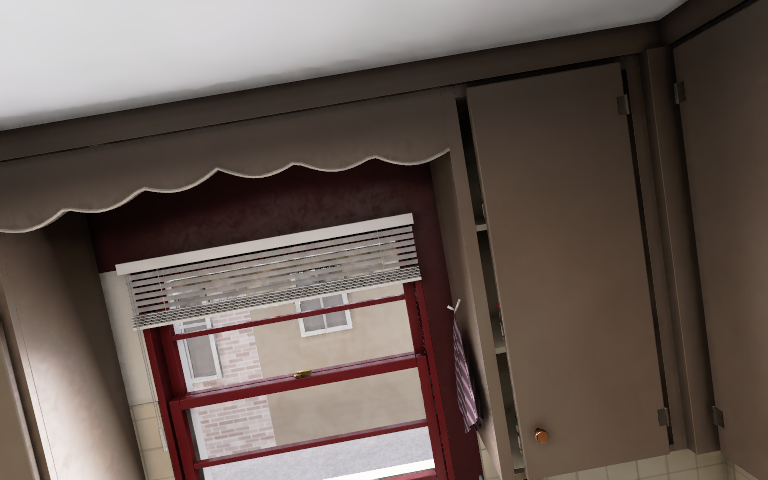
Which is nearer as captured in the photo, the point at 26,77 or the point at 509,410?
the point at 26,77

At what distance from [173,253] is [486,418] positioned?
3.607 feet

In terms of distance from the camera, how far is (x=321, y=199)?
4.003ft

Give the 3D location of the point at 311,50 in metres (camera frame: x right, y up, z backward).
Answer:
(-0.147, 0.384, -0.745)

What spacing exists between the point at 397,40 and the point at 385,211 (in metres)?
0.56

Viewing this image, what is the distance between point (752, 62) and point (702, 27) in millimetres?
165

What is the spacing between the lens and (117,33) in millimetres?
579

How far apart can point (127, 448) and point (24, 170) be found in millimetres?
905

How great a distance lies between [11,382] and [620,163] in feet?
5.20

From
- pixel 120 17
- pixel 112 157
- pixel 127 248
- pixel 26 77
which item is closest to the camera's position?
pixel 120 17

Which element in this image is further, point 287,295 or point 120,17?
point 287,295

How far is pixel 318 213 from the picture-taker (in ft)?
4.01

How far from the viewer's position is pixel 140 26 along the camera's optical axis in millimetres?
572

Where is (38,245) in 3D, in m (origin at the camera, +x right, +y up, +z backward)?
(-0.951, -0.015, -1.013)

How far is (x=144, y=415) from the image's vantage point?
124.5 cm

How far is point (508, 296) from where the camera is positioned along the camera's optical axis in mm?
917

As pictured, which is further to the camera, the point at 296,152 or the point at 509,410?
the point at 509,410

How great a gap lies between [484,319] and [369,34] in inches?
27.71

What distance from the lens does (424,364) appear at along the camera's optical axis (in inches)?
50.14

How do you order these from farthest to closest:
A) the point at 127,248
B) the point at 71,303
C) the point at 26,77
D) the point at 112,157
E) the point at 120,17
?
the point at 127,248 → the point at 71,303 → the point at 112,157 → the point at 26,77 → the point at 120,17

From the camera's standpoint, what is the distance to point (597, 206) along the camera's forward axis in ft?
2.98

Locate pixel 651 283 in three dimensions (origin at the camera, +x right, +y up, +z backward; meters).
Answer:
(0.692, -0.113, -0.952)

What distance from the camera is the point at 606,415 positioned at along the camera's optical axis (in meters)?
0.94
